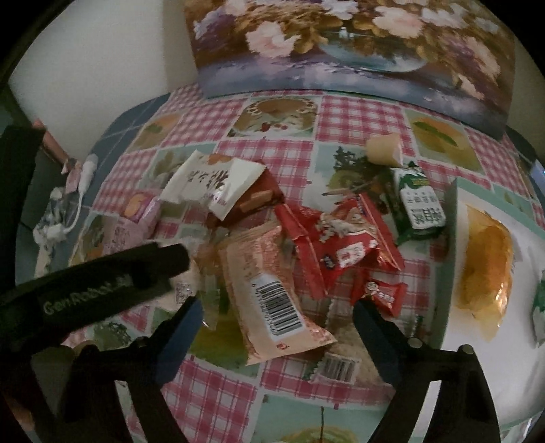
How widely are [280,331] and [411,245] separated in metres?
0.13

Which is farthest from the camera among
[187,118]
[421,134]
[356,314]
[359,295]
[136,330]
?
[187,118]

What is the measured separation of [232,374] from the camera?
0.454 ft

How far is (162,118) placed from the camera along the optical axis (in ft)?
1.11

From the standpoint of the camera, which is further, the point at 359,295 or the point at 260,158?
the point at 260,158

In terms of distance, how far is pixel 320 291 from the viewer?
0.12m

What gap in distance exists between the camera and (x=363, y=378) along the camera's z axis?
0.395 ft

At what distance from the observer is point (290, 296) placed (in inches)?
4.64

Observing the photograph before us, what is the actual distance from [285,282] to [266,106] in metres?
0.27

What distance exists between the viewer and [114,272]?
0.192 ft

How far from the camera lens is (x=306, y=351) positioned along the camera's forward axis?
0.14 meters

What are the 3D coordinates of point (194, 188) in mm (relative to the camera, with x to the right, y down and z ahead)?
(-68, -43, 164)

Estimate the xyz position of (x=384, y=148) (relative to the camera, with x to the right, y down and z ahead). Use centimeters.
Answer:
(10.2, -8.6, 16.4)

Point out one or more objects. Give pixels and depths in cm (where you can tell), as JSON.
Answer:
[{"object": "barcode", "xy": [273, 293], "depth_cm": 11.9}, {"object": "tray", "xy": [453, 211], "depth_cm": 12.9}, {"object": "orange bag", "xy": [487, 269]}, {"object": "green packet", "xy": [417, 204], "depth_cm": 14.0}, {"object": "red wrappers", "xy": [341, 245], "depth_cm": 12.3}]

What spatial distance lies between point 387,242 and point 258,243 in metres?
0.10

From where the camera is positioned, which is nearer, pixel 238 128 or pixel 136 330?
pixel 136 330

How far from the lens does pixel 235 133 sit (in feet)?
0.83

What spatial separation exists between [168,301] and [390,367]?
14.4cm
